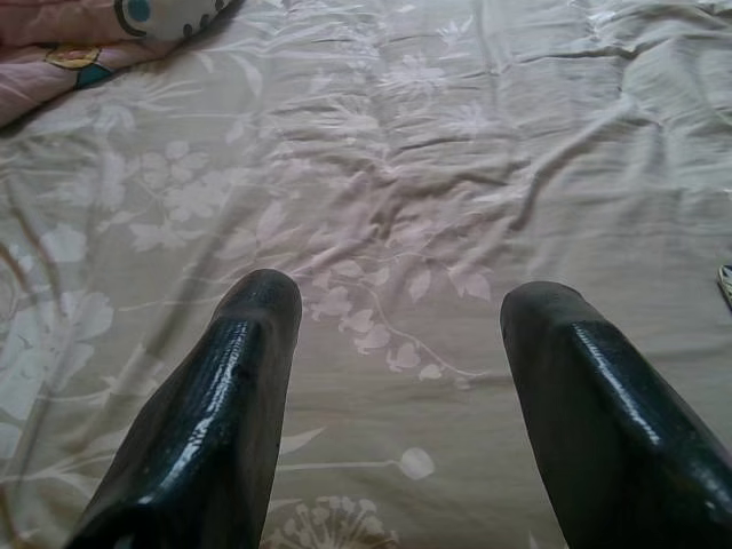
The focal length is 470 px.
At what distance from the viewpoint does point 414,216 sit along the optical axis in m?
0.42

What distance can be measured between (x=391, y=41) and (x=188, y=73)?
0.27m

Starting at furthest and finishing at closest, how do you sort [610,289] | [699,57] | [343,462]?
[699,57] > [610,289] > [343,462]

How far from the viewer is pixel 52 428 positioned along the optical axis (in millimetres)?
335

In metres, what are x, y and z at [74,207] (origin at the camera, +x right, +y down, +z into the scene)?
(-0.298, -0.068, 0.467)

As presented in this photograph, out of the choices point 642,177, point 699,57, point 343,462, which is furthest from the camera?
point 699,57

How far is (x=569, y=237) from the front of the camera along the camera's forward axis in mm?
390

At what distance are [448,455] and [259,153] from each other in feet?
1.17

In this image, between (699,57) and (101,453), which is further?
(699,57)

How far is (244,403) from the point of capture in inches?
2.42

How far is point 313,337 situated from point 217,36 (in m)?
0.51

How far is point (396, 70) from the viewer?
0.56 m

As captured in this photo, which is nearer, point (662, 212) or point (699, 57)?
point (662, 212)

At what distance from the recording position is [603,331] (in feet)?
0.23

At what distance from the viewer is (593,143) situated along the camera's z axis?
1.483 ft

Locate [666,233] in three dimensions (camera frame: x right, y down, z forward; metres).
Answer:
(0.255, -0.034, 0.381)

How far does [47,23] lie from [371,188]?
19.59 inches

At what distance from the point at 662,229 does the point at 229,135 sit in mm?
443

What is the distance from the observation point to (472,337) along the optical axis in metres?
0.35

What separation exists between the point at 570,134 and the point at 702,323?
0.739 feet

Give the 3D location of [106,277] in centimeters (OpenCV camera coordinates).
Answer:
(-23.3, 0.3, 41.1)

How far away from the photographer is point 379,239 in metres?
0.41

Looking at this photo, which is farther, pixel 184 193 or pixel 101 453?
pixel 184 193
